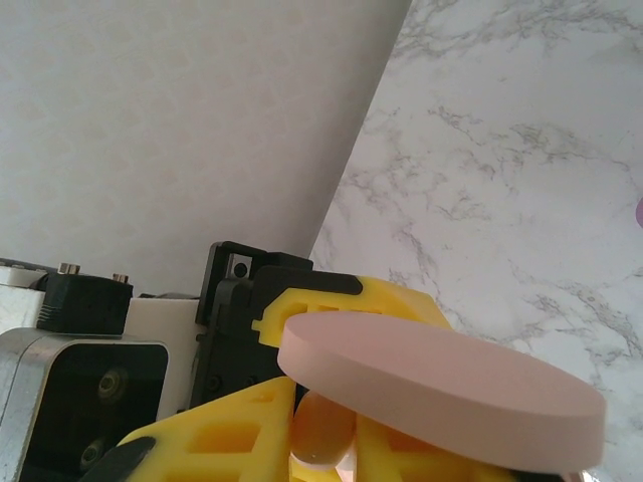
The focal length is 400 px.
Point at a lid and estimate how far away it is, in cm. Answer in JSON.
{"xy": [480, 401], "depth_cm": 5.4}
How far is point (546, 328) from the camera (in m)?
0.372
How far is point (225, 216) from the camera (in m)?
0.687
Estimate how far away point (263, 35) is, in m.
0.608
